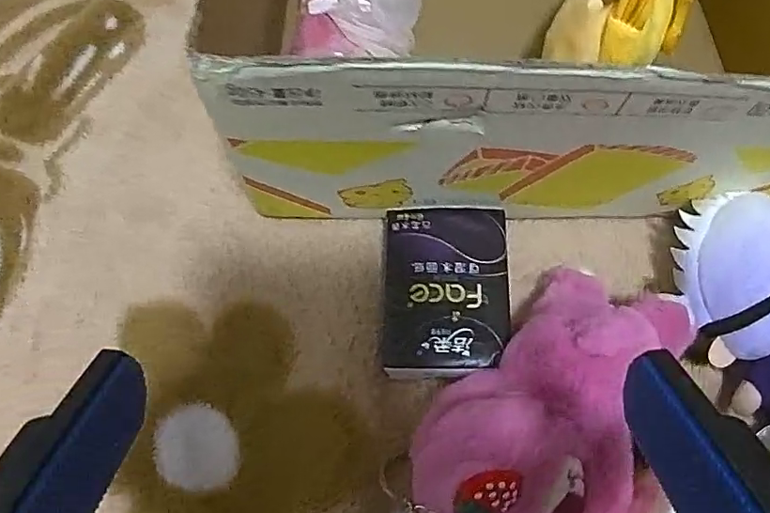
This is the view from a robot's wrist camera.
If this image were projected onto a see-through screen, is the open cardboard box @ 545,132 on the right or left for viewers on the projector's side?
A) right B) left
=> A)
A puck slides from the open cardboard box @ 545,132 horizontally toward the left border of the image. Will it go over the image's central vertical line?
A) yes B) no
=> A)
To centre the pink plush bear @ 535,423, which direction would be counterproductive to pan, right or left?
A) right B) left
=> B)
